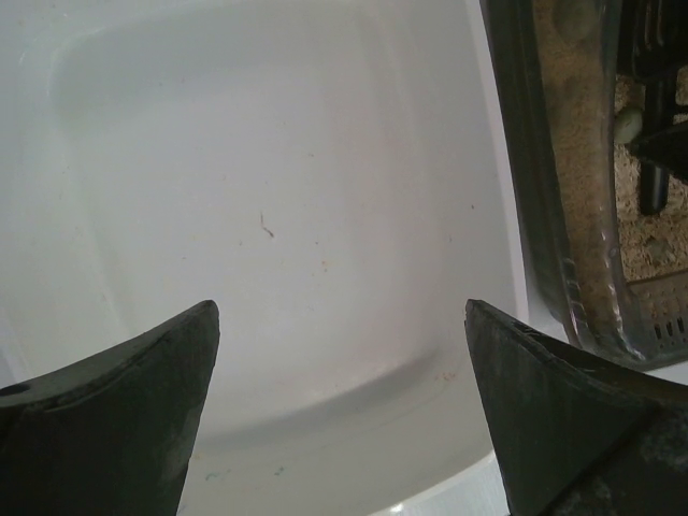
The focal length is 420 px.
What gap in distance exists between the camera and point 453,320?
326mm

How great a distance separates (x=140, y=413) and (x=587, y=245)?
0.265 meters

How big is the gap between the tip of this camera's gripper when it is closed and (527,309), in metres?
0.161

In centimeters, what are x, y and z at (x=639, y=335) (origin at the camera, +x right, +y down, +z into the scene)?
(19.7, 5.2, 27.9)

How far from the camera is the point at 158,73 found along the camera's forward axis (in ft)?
0.867

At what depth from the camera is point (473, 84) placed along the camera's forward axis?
0.772 ft

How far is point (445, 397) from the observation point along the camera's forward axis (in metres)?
0.326

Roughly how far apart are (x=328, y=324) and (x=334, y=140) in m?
0.134

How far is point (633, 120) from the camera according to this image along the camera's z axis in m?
0.322

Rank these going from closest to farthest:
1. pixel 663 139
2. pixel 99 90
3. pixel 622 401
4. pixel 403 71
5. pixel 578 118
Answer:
pixel 622 401 → pixel 578 118 → pixel 99 90 → pixel 403 71 → pixel 663 139

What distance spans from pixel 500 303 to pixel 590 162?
3.94 inches

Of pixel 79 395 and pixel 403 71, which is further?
pixel 403 71

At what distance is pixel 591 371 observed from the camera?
0.271 ft

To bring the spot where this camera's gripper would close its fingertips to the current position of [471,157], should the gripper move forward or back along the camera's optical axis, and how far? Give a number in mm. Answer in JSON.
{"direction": "forward", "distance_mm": 110}

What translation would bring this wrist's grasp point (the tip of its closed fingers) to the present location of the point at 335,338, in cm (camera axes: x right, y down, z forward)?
(-0.6, 4.2, 16.9)

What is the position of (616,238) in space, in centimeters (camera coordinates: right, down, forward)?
(16.8, -1.3, 25.8)

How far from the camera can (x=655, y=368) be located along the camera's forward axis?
296 mm

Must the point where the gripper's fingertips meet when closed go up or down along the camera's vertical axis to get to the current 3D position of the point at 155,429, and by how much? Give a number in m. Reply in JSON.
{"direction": "down", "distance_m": 0.023}

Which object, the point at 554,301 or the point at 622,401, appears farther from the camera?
the point at 554,301

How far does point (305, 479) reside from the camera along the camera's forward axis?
0.966 feet

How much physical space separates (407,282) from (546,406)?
23.4 centimetres

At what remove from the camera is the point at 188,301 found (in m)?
0.292

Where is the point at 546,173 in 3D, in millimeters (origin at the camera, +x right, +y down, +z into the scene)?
(126, -54, 262)

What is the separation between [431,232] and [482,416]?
13.6 centimetres

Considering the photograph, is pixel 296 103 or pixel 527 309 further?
pixel 296 103

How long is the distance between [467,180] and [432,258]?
71mm

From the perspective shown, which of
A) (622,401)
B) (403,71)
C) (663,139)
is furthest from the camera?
(663,139)
